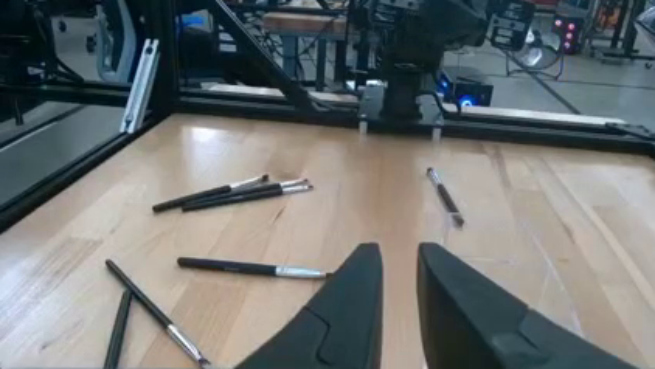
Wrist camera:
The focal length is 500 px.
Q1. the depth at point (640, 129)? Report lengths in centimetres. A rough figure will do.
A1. Approx. 70 centimeters.

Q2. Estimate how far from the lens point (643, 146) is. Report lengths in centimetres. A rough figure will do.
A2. Approx. 67 centimeters.

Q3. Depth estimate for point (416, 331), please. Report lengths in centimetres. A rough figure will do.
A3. Approx. 34 centimeters.

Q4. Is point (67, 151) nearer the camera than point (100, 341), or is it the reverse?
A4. Point (100, 341).

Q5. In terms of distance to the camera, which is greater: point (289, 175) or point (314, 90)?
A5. Point (314, 90).

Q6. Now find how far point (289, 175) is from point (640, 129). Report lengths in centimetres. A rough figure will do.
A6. Approx. 52 centimeters.

